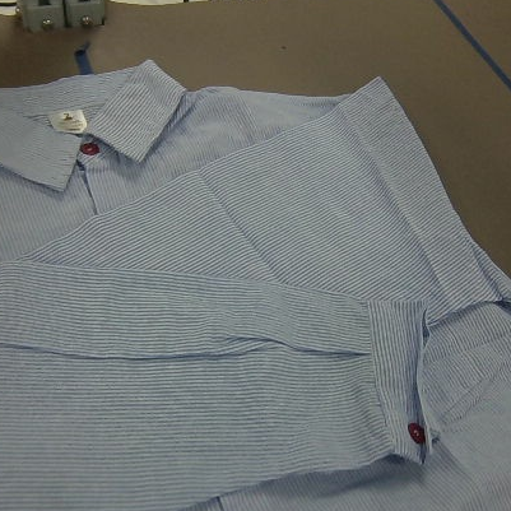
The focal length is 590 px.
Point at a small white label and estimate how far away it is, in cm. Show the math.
Pixel: (70, 122)
Opposite edges: (50, 121), (86, 121)
Size in the image = 86 - 50 = 36 px
Actual size ~ 2.6 cm
Depth = focal length * actual size / size in the image = 590 * 2.6 / 36 = 42.6 cm
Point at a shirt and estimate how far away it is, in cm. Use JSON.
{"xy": [272, 193], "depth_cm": 45.7}
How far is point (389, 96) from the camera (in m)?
0.51
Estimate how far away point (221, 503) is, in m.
0.32
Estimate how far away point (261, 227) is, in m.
0.44
